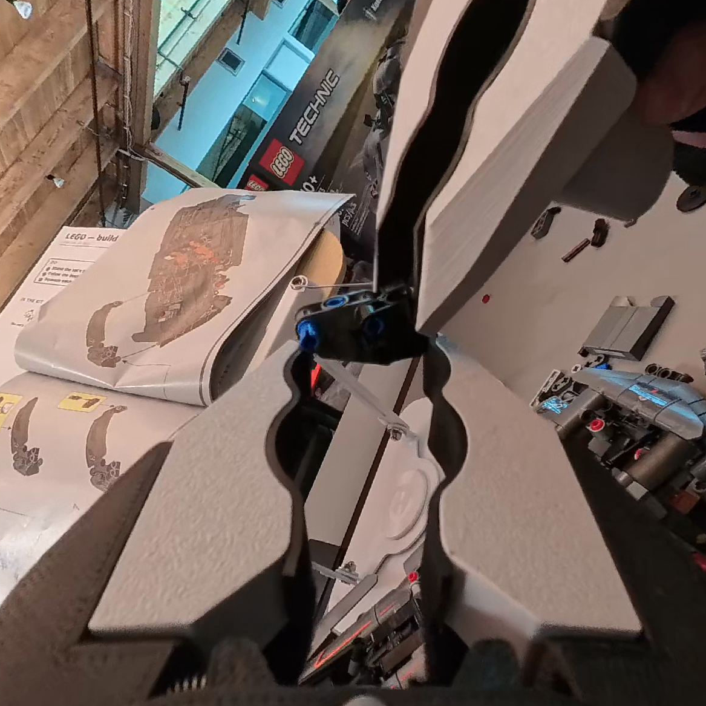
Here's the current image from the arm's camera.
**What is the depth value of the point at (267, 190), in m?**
~0.530 m

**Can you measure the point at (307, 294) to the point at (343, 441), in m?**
~0.323 m

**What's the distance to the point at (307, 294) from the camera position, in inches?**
~14.0 in

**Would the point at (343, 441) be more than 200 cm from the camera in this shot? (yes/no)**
no

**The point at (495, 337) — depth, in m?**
~0.436 m

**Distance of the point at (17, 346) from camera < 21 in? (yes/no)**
yes

